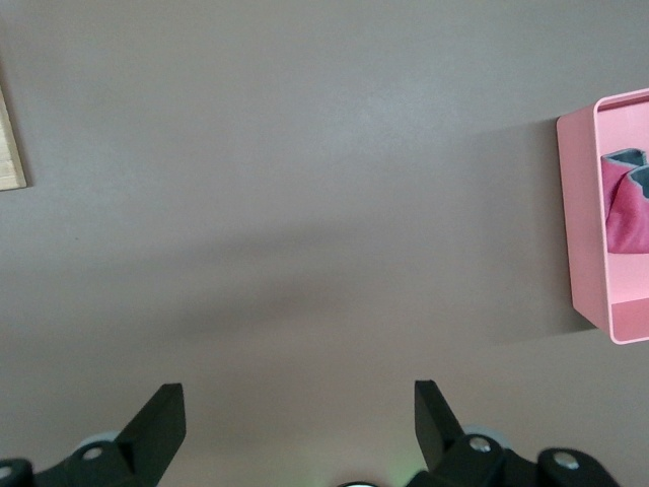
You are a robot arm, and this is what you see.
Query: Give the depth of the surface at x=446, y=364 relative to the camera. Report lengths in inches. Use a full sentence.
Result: The z-distance from the camera to the surface at x=446, y=364 is 25.2 inches.
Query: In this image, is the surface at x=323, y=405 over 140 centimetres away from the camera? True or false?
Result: False.
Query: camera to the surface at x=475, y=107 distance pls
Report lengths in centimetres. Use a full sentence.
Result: The surface at x=475, y=107 lies at roughly 56.5 centimetres from the camera.
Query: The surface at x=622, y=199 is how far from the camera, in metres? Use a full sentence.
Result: The range from the camera to the surface at x=622, y=199 is 0.556 metres.
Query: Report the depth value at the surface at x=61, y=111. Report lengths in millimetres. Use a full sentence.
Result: The camera is separated from the surface at x=61, y=111 by 581 millimetres.
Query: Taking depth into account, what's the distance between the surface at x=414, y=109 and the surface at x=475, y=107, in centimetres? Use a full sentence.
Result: The surface at x=475, y=107 lies at a distance from the surface at x=414, y=109 of about 8.8 centimetres.
